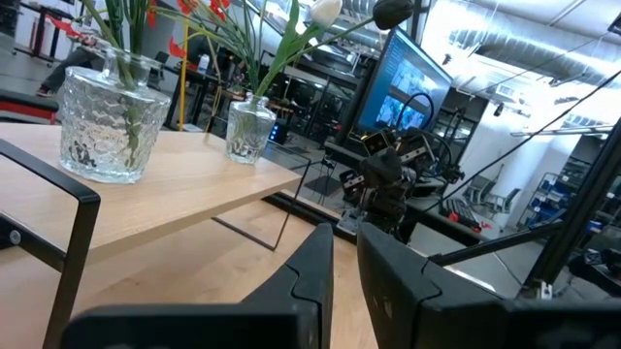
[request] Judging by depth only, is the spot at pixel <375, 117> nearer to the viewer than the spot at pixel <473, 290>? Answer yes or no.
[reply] No.
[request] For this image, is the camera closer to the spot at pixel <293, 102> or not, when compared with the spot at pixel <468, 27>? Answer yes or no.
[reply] No.
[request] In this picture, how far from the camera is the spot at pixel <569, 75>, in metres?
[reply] 3.63m.
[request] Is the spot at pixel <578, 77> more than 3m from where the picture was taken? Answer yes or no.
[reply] Yes.
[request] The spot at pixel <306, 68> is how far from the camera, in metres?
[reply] 4.83m.
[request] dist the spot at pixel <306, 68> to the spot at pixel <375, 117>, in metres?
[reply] 3.77m.
